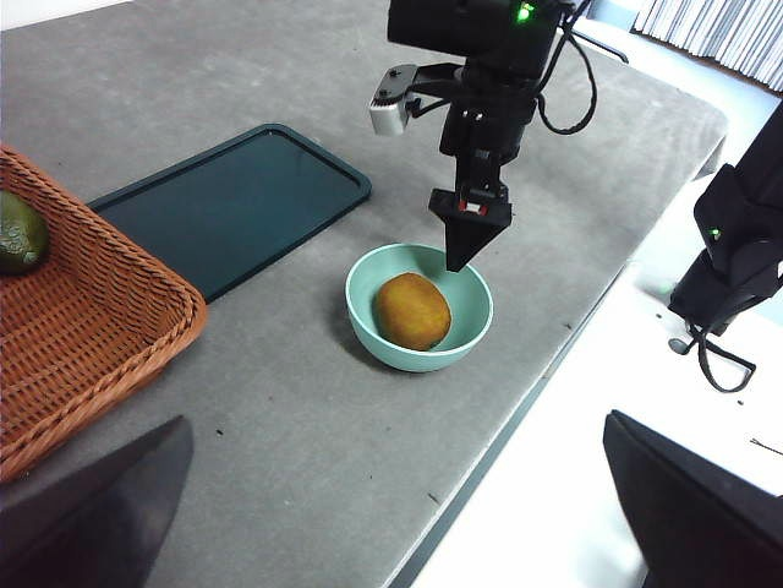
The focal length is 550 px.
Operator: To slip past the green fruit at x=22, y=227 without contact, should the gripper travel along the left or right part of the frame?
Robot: right
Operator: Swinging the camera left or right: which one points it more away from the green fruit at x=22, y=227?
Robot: right
